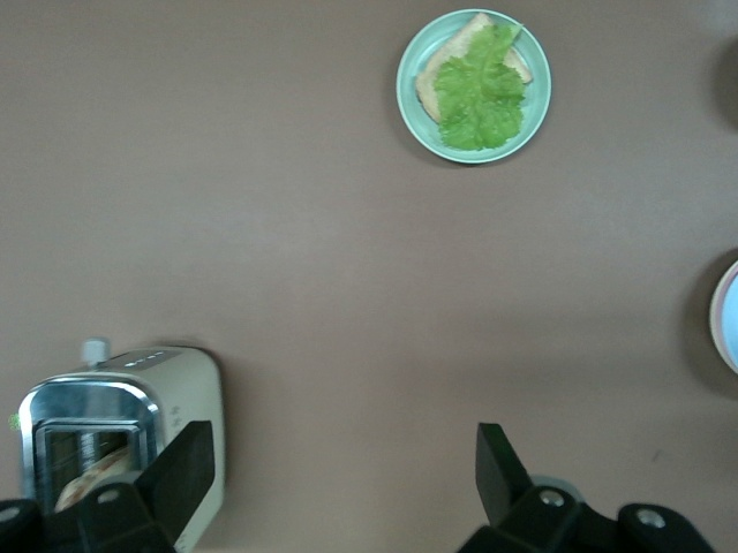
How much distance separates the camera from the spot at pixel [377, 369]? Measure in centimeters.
61.8 cm
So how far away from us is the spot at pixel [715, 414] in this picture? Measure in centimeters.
60.8 cm
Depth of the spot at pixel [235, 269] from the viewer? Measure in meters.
0.619 m
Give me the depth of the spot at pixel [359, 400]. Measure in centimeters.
62.0 cm
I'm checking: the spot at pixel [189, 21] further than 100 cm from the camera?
no
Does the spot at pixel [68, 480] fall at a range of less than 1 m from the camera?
yes
